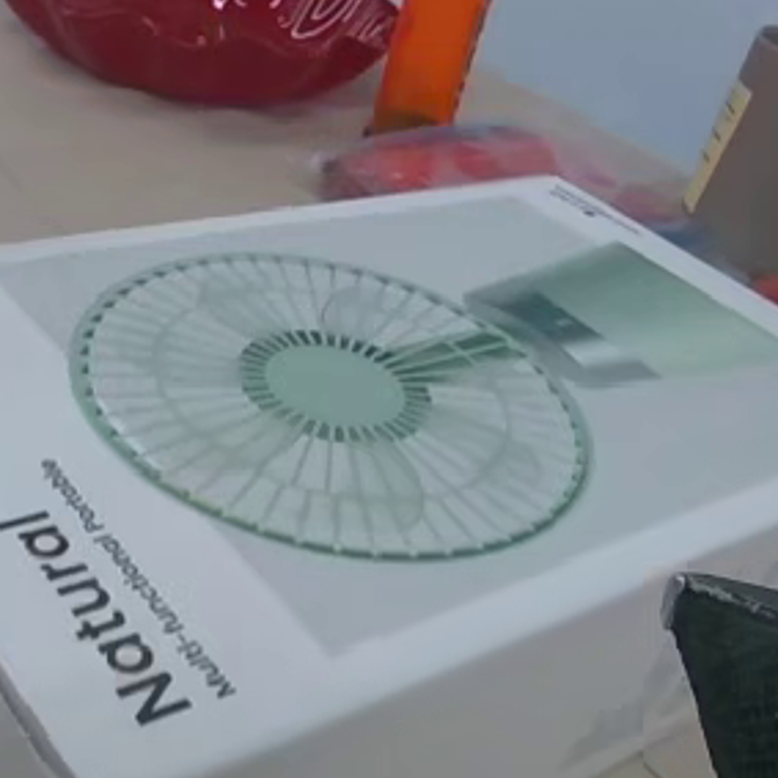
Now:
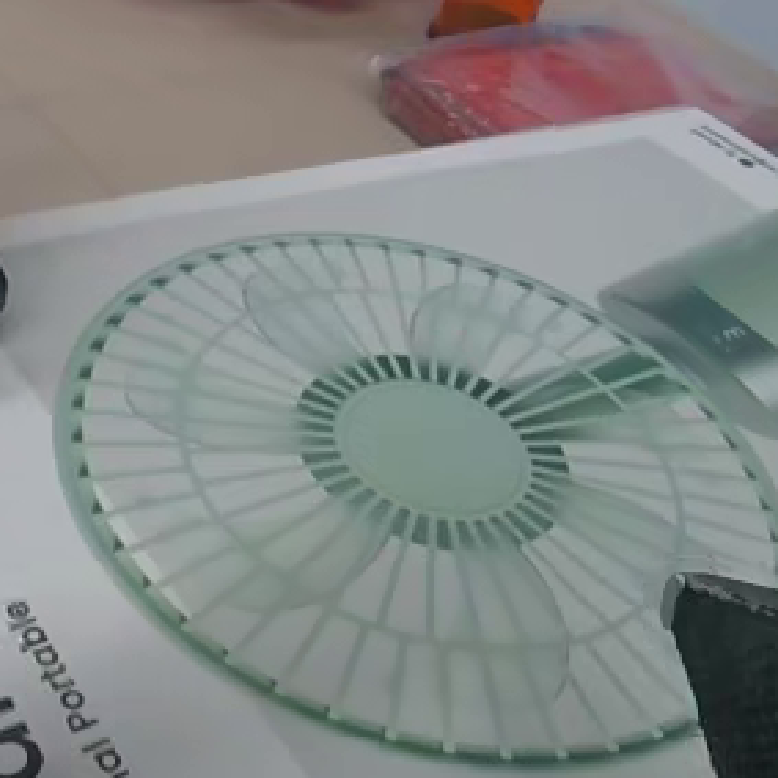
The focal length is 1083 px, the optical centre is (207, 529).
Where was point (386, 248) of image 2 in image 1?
[305, 264]
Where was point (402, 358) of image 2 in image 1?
[315, 332]
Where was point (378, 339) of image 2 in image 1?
[297, 320]
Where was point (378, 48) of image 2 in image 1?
[321, 147]
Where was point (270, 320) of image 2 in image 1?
[220, 307]
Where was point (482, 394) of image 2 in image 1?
[372, 355]
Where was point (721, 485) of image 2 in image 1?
[542, 412]
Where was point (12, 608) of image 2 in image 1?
[44, 464]
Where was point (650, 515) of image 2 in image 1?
[488, 427]
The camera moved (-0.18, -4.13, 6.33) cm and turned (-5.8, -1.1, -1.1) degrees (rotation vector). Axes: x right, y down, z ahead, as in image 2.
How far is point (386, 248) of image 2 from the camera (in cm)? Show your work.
Match in image 1: (305, 264)
Lens distortion: small
Corrected for the turn = (305, 264) rotated by (5.8, 1.1, 1.1) degrees = (336, 146)
Parallax in y = 146 - 248 = -102 px
Pixels from centre = 146 - 529 = -383 px
Depth = (focal length * move down - pixels from centre * move ahead) / parallax = (1083 * (-4.13) - (-383) * 6.33) / (-102) = (-4472.79 - (-2424.39)) / (-102) = -2048.4 / (-102) = 20.1 cm
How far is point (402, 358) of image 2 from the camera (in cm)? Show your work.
Match in image 1: (315, 332)
Lens distortion: small
Corrected for the turn = (315, 332) rotated by (5.8, 1.1, 1.1) degrees = (344, 218)
Parallax in y = 218 - 358 = -140 px
Pixels from centre = 218 - 529 = -311 px
Depth = (focal length * move down - pixels from centre * move ahead) / parallax = (1083 * (-4.13) - (-311) * 6.33) / (-140) = (-4472.79 - (-1968.63)) / (-140) = -2504.16 / (-140) = 17.9 cm
